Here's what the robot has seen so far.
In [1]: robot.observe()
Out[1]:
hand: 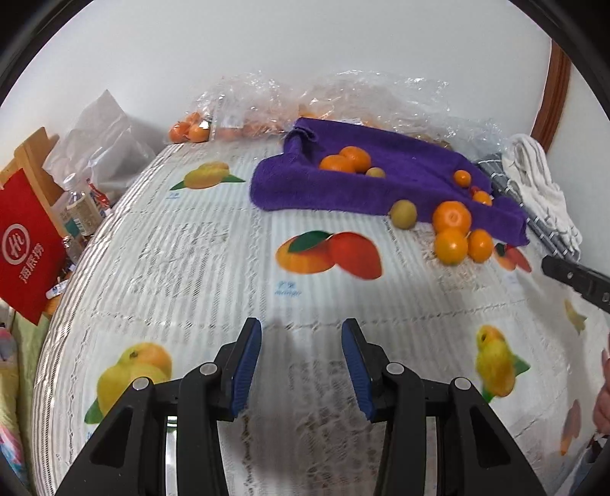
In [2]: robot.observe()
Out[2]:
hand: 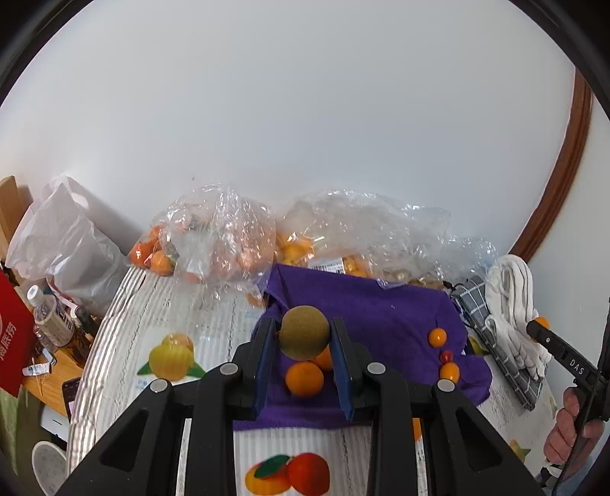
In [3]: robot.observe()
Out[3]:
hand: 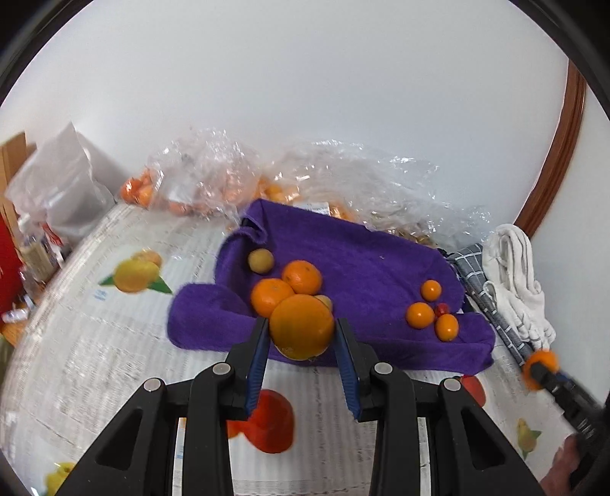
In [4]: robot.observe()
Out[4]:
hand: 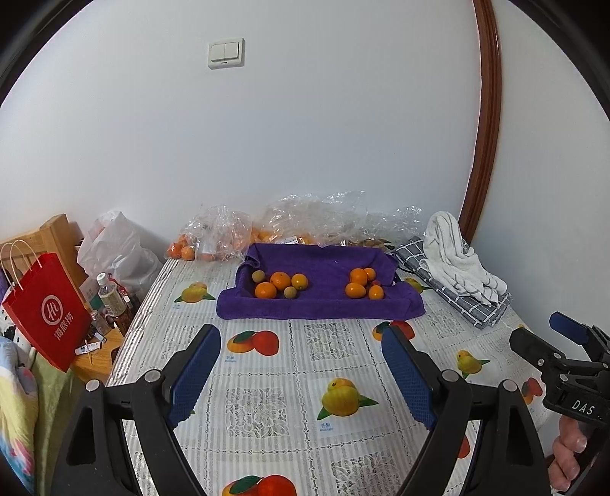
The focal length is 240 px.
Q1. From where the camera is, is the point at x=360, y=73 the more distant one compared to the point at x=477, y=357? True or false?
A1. True

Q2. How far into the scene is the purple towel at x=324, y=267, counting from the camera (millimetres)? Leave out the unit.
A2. 549

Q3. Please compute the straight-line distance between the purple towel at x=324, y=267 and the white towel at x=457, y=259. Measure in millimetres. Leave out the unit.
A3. 324

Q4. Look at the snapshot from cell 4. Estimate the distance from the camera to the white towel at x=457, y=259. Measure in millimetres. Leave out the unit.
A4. 461

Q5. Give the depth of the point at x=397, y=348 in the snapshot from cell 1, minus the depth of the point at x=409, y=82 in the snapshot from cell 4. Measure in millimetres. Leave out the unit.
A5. -317

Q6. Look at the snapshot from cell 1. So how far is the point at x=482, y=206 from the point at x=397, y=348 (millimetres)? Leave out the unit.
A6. 207

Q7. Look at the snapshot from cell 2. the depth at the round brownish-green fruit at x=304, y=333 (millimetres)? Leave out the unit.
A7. 109

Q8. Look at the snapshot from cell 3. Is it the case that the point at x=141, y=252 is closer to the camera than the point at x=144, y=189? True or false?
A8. True

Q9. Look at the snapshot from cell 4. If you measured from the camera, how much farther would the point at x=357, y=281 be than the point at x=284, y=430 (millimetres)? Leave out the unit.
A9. 237

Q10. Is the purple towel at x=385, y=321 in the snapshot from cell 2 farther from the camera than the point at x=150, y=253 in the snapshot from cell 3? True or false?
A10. True

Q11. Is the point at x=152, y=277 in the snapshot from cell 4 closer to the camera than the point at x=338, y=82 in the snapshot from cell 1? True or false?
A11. False

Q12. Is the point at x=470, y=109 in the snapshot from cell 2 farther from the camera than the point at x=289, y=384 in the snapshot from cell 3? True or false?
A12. True

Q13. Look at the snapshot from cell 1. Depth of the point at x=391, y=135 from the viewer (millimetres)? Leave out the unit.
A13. 337

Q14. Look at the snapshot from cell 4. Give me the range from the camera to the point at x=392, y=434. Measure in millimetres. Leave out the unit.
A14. 227

